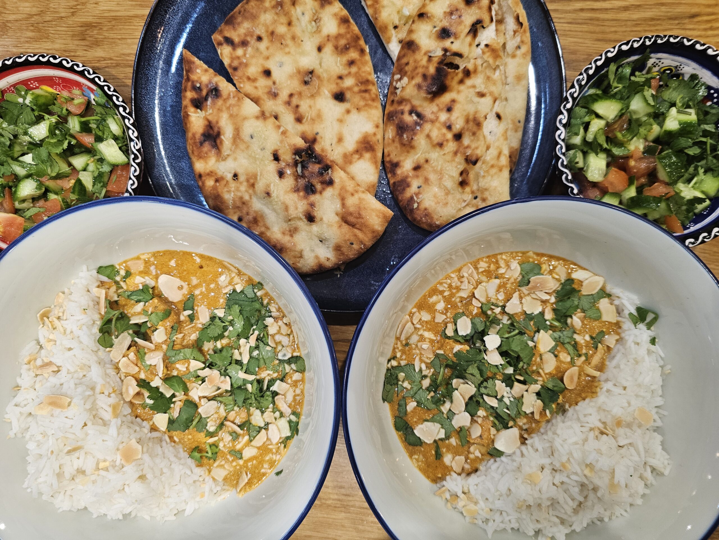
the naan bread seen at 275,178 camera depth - 11.3 in
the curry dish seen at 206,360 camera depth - 11.1 in
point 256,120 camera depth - 11.2 in
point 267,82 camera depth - 11.5 in
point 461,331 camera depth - 10.8 in
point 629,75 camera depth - 11.1 in
